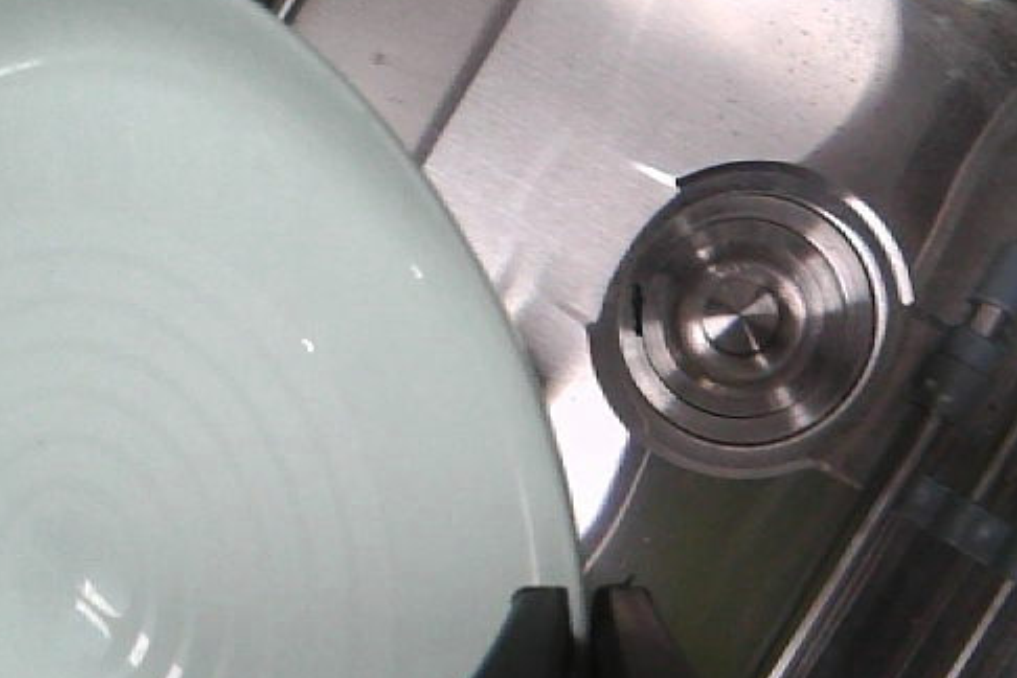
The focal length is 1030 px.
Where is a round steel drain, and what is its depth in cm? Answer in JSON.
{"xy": [737, 337], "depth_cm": 44.6}
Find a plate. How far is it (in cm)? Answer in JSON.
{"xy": [239, 484], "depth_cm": 14.5}
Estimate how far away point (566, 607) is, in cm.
10.9
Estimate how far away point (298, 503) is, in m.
0.14
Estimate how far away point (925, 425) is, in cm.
27.6
